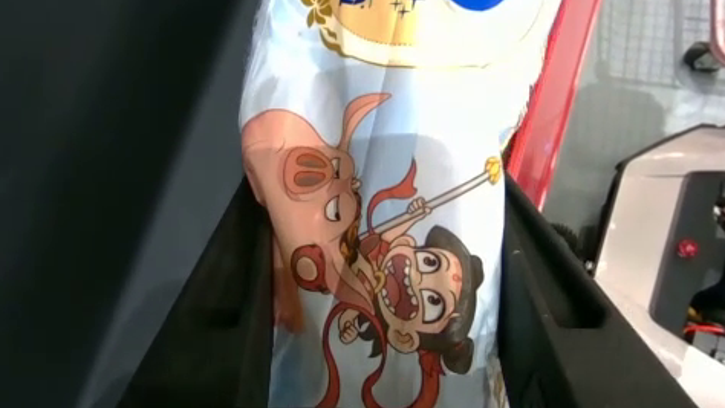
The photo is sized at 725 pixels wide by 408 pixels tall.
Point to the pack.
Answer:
(386, 219)

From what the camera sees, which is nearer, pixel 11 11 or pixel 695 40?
pixel 11 11

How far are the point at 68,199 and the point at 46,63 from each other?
7.8 centimetres

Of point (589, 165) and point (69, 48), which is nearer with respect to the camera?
point (69, 48)

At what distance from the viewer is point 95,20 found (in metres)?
0.262

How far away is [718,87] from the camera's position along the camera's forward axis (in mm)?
1112

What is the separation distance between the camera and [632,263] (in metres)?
0.831

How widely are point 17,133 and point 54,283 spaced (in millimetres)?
83

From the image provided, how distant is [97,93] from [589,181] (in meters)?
1.035

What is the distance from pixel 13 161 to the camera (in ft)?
0.828

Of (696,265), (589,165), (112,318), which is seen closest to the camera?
(112,318)

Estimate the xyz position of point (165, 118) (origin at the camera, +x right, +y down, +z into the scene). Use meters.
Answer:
(-0.100, -0.043, 0.248)

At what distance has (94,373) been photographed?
22.5 cm

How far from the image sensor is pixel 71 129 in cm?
25.2

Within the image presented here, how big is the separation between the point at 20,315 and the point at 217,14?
180 mm

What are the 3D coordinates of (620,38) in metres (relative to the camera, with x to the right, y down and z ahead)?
(0.572, -0.369, 1.151)

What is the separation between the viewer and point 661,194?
0.850 metres

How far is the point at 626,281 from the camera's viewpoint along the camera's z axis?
824mm
